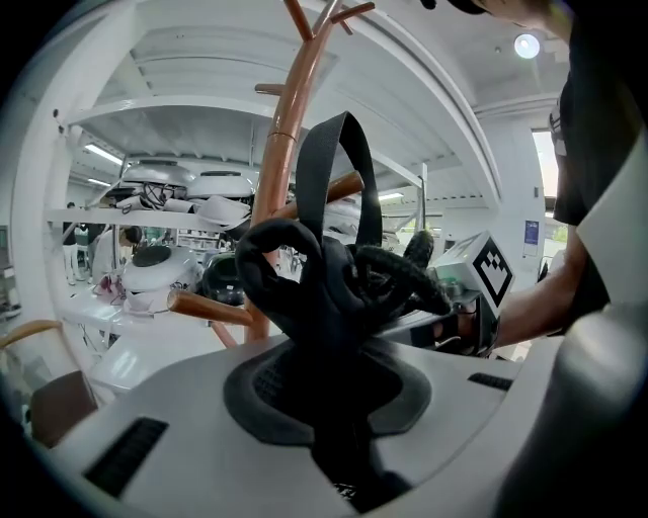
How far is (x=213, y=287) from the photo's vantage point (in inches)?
23.64

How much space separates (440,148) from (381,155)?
1.91 metres

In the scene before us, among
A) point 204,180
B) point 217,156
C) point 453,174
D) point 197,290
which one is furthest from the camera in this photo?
point 453,174

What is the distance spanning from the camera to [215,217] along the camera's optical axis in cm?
36.8

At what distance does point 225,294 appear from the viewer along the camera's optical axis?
598 millimetres

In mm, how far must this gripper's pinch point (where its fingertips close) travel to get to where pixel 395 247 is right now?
767

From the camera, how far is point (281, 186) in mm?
138

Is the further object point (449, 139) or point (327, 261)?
point (449, 139)

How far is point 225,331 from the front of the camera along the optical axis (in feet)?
0.70

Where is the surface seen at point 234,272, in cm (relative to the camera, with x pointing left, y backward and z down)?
(43.6, -66.1, 6.9)

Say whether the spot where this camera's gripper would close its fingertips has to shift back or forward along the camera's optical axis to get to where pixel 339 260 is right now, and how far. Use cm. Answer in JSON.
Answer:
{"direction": "back", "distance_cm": 2.2}

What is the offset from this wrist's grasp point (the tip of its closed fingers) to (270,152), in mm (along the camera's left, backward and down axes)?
(62, -18, -158)

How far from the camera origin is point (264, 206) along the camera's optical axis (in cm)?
13.5

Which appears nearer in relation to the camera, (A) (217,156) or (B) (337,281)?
(B) (337,281)

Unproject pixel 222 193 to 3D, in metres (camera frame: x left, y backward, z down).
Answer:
(0.397, -0.493, -0.247)

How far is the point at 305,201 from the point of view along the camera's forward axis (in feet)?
0.32

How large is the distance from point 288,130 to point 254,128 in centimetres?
62.9

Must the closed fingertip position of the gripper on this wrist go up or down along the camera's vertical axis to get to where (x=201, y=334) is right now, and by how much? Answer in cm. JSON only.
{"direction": "down", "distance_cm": 24.1}

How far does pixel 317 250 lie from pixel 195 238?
19.240 ft

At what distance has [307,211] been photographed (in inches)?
3.80

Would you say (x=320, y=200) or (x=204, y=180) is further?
(x=204, y=180)

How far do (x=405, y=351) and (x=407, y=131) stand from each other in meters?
2.40

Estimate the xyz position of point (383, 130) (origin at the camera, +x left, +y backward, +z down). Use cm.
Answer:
(-74.3, -158.3, -167.9)

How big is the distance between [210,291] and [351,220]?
77.6 cm

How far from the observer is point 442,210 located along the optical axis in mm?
3330

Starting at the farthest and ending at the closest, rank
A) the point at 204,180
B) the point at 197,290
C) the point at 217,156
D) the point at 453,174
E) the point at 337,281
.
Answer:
the point at 453,174
the point at 217,156
the point at 197,290
the point at 204,180
the point at 337,281

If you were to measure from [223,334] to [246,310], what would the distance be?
116 millimetres
